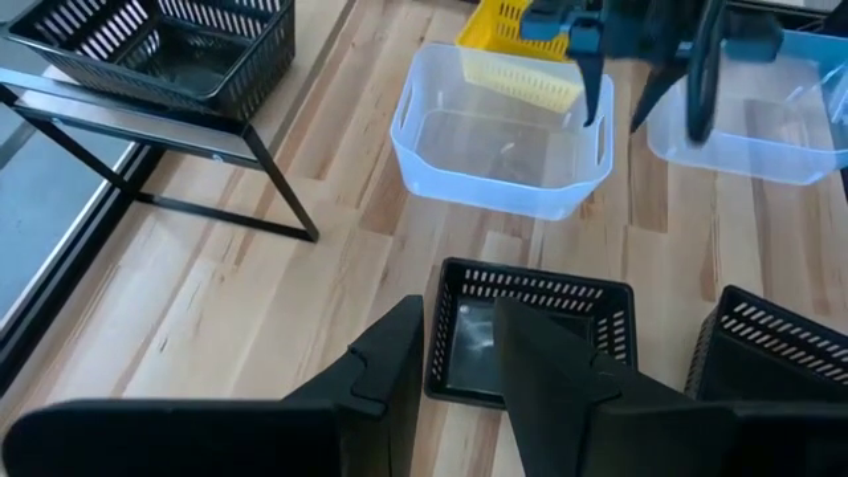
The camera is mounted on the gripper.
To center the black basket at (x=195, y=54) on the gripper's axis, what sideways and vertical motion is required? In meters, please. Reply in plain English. To line the gripper up with the black basket at (x=195, y=54) in its own frame, it should move 0.193 meters left and 0.080 meters up.
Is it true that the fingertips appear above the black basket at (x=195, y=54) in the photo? No.
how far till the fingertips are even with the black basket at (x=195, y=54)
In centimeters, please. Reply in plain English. The along-axis distance from the fingertips to the black basket at (x=195, y=54) works out to 26.6 centimeters.
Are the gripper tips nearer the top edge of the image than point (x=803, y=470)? Yes.
